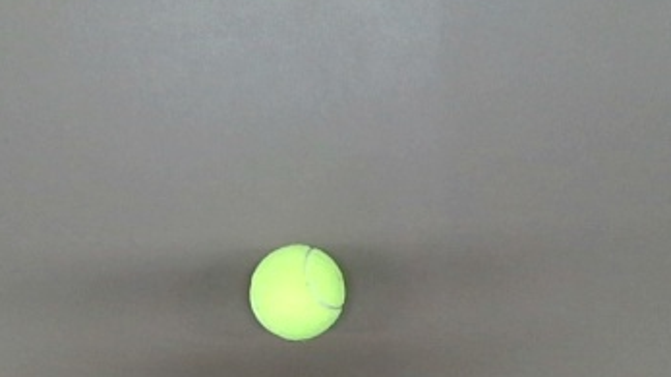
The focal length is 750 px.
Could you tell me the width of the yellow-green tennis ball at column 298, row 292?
6.3 cm
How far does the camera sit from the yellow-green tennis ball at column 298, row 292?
49.3 cm
